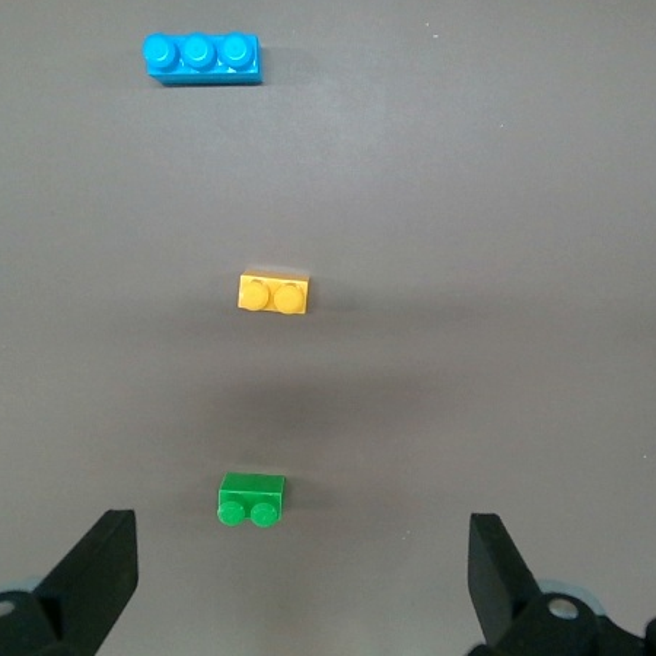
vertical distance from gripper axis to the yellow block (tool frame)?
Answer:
49mm up
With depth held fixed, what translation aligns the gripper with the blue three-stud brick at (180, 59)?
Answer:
126mm to the left / 248mm up
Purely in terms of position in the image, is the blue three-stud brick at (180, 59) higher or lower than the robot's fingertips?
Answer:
Higher
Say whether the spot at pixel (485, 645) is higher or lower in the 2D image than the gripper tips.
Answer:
Lower
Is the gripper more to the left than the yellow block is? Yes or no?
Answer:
No
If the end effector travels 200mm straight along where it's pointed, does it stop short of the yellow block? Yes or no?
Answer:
Yes
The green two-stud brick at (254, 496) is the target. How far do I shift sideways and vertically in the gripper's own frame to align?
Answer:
77mm to the left / 156mm down
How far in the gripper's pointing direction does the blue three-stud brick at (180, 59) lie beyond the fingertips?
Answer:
About 333mm
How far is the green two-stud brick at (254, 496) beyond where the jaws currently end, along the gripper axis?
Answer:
About 386mm
